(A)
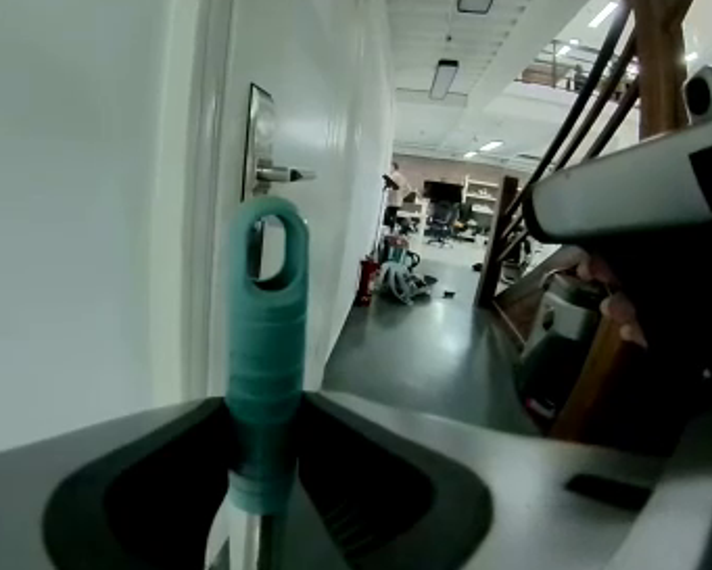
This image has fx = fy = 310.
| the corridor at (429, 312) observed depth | 113.3 in |
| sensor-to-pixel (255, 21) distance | 13.1 in |
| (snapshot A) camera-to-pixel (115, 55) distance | 6.1 in |
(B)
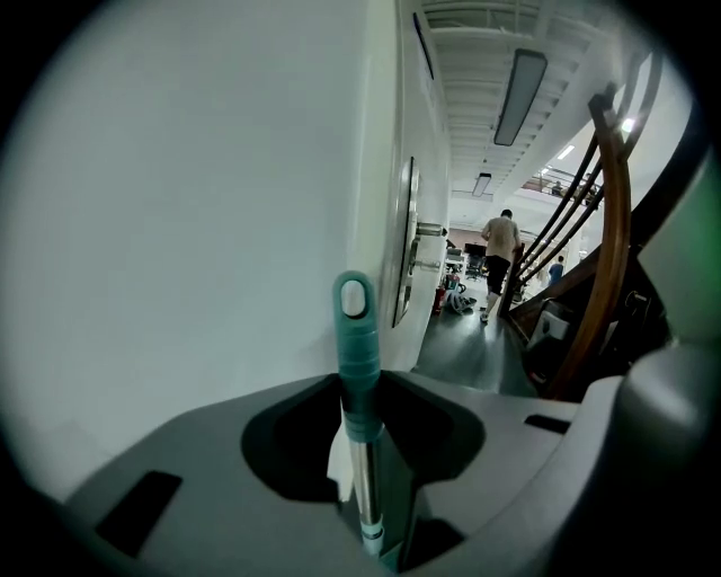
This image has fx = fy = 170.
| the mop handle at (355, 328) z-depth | 3.6 in |
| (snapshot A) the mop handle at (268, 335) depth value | 3.5 in |
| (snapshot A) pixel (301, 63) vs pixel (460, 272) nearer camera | pixel (301, 63) |
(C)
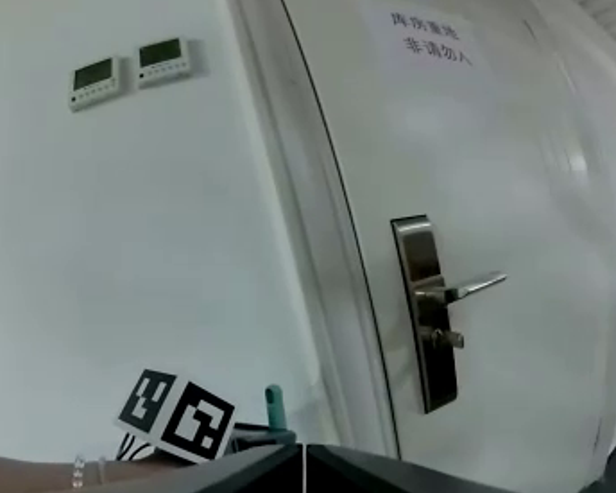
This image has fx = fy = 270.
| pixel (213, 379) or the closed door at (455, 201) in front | pixel (213, 379) |
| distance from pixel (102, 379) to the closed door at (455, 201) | 24.5 in |
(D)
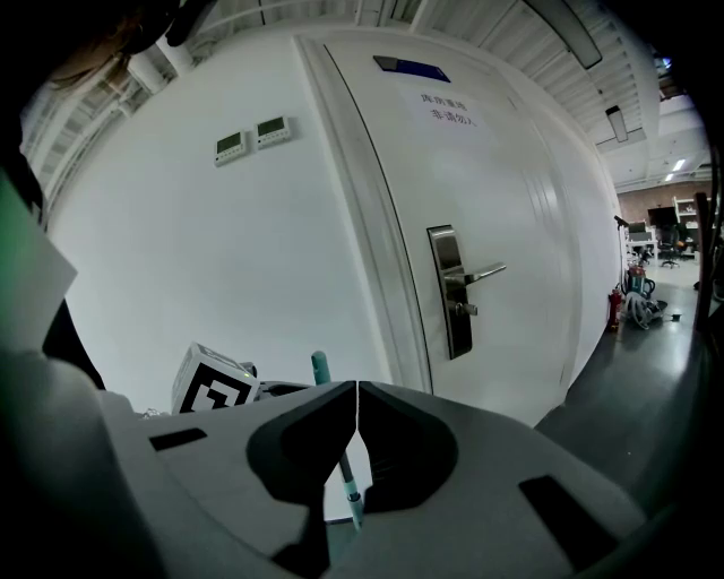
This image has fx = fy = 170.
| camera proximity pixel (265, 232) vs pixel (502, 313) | pixel (265, 232) |
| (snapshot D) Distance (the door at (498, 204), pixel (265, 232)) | 24.3 in |
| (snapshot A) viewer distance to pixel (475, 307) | 122.4 in |
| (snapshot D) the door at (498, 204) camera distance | 15.3 in |
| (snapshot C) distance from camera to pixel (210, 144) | 14.6 in |
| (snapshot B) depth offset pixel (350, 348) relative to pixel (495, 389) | -40.2 in |
